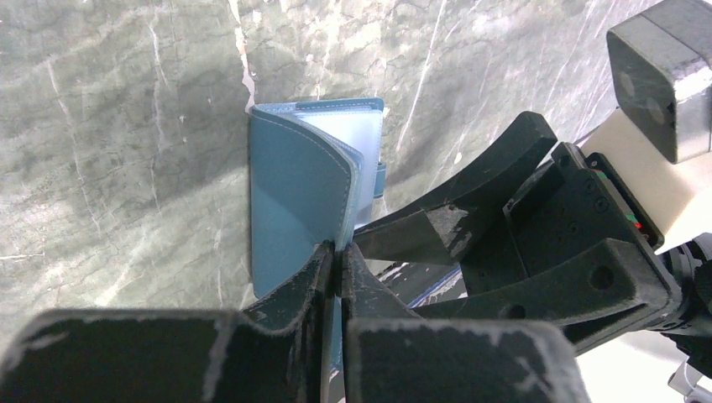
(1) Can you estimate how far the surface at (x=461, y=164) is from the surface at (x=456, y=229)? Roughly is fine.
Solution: Roughly 13 cm
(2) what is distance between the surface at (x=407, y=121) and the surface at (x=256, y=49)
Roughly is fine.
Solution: Roughly 12 cm
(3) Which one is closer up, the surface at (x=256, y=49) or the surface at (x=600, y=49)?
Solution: The surface at (x=256, y=49)
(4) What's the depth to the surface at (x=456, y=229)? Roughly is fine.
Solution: Roughly 20 cm
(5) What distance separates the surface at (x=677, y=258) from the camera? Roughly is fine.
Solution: Roughly 16 cm
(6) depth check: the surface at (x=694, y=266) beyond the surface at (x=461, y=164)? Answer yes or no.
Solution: No
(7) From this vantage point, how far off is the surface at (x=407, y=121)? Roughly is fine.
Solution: Roughly 24 cm
